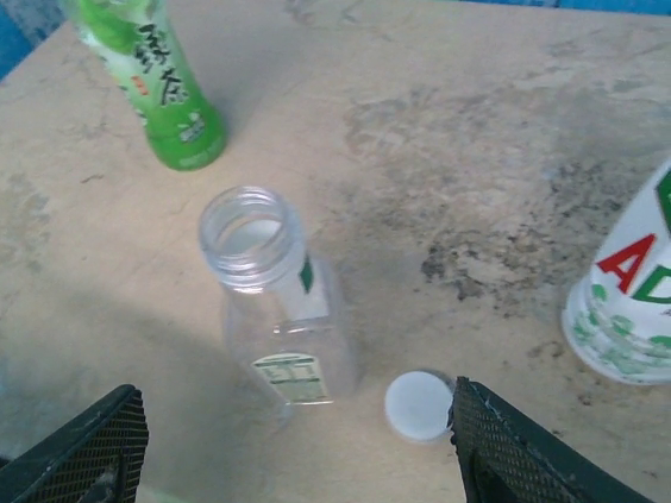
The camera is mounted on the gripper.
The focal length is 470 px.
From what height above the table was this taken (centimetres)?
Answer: 29.4 centimeters
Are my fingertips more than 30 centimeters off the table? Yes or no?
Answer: no
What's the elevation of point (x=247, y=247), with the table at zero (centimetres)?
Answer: 14.8 centimeters
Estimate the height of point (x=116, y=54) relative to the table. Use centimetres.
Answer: 12.7 centimeters
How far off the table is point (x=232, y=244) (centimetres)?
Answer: 15.0 centimeters
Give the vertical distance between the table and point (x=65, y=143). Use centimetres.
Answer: 0.0 centimeters
